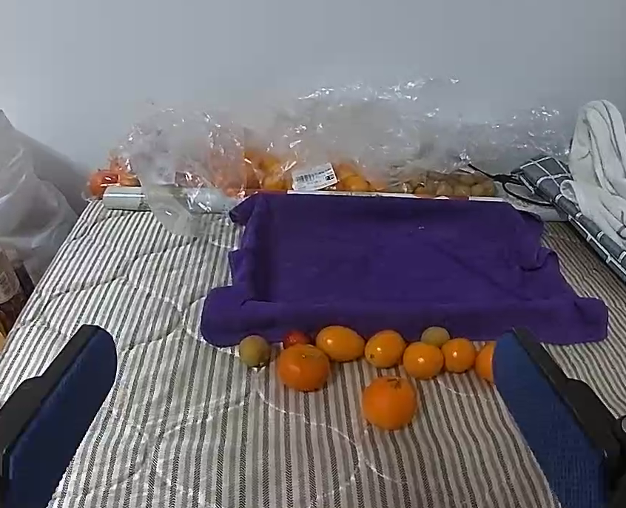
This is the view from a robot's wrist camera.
Q1. What's the distance to the surface at (232, 144) from the camera position?
A: 238.8 centimetres
B: 118.8 centimetres
C: 59.1 centimetres
A1. C

Q2. How far into the scene is the surface at (19, 4), counting from the camera?
A: 50.8 centimetres
B: 92.6 centimetres
A2. A

Q3. Report the point-to-point distance between the surface at (19, 4) and the surface at (607, 213).
A: 308.6 centimetres
B: 574.0 centimetres
C: 165.9 centimetres
D: 89.2 centimetres
A3. D

Q4. Tell me how far it is between the surface at (112, 63) and the surface at (416, 194).
A: 68.6 centimetres
B: 48.6 centimetres
A4. B

Q5. How far into the scene is the surface at (470, 497), counting from the camera?
A: 28.1 centimetres
B: 47.8 centimetres
A5. A

Q6. Next, the distance between the surface at (23, 430) and the surface at (470, 497).
A: 48.3 centimetres
B: 30.6 centimetres
A6. B

Q7. Which one's further back, the surface at (416, 194) or the surface at (23, 430)?
A: the surface at (416, 194)
B: the surface at (23, 430)
A7. A

Q8. Work out how far the surface at (607, 213) is from the camera's viewpoint.
A: 50.4 centimetres
B: 35.7 centimetres
A8. A

